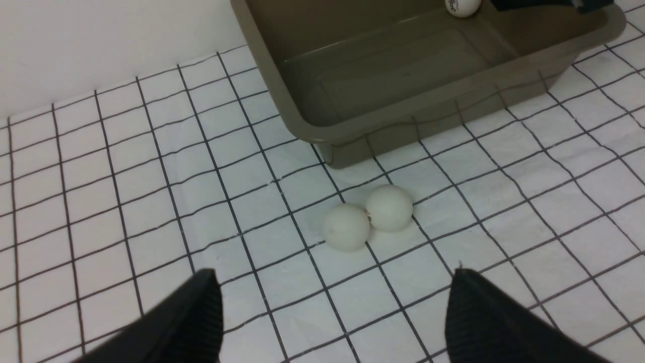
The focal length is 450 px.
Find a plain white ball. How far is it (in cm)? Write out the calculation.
Location: (388, 204)
Endpoints: (365, 208), (412, 208)
Size in the image = 412 − 365 = 47 px
Real size ≈ 3.9 cm
Distance = focal length × real size / size in the image = 450 × 3.9 / 47 = 37.3 cm
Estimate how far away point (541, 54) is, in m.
0.368
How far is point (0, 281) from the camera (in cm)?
39.1
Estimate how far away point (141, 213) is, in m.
0.421
